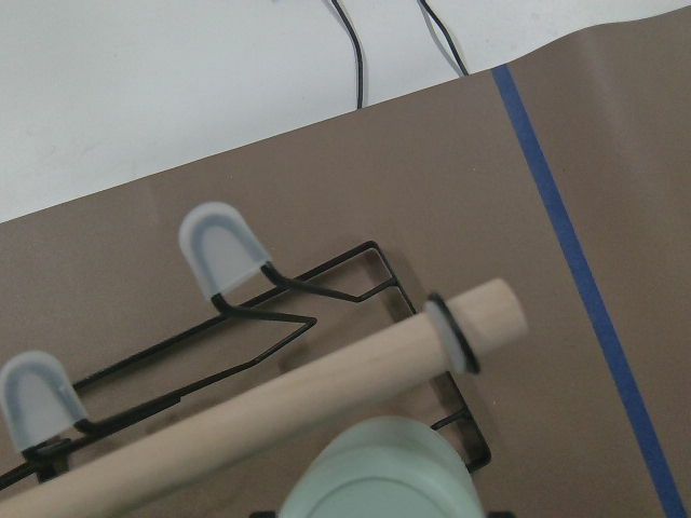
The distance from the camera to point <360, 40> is 0.445 m.
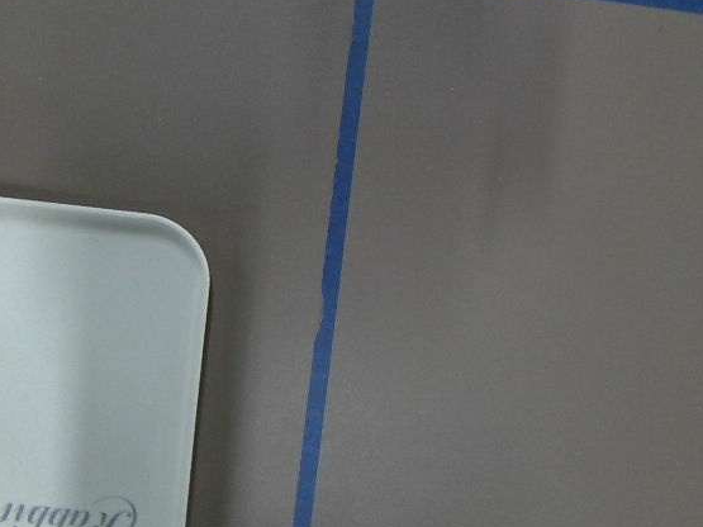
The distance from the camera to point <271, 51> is 0.313 m.
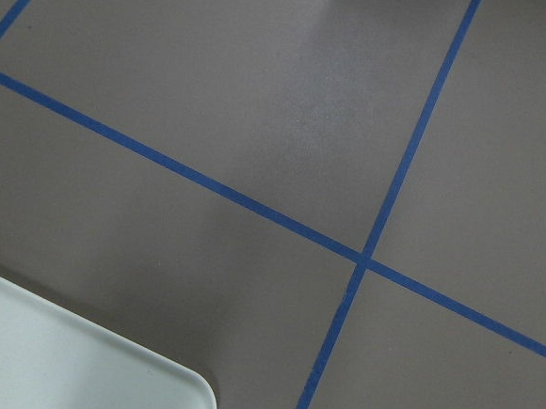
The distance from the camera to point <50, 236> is 0.379 m.
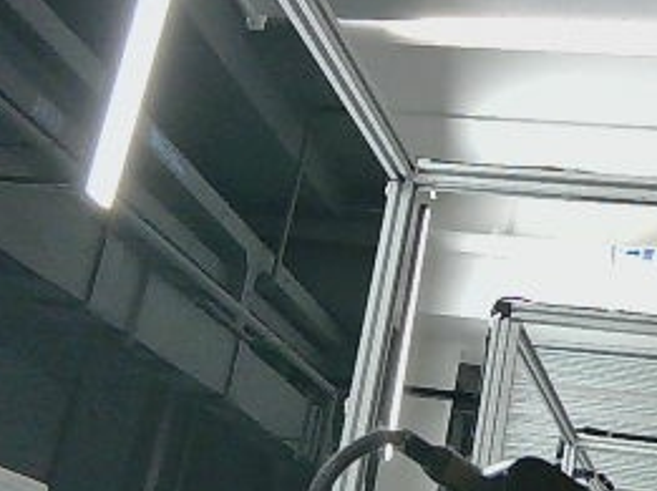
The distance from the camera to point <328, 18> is 1.161 m.
